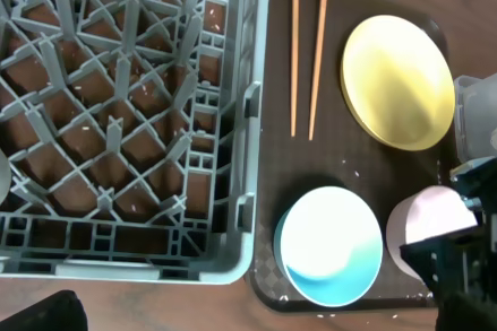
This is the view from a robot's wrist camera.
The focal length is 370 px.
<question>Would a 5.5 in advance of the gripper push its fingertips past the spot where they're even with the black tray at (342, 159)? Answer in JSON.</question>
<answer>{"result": false}</answer>
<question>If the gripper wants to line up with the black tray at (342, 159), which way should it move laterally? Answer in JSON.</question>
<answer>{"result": "right"}</answer>
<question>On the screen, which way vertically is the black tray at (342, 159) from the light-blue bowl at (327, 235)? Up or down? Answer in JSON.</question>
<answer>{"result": "up"}</answer>
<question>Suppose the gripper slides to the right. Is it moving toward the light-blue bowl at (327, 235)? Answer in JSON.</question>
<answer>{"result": true}</answer>
